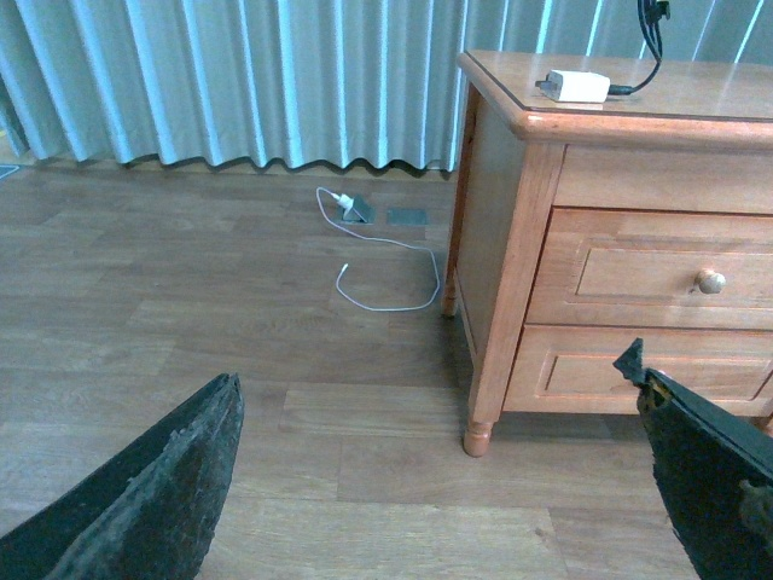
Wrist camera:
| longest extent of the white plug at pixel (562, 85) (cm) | 6.7 |
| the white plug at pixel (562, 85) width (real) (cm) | 2.7 |
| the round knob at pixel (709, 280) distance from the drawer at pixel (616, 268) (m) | 0.101 |
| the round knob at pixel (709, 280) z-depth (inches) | 20.5 |
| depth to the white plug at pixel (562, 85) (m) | 0.440 |
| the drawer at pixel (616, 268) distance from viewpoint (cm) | 52.6 |
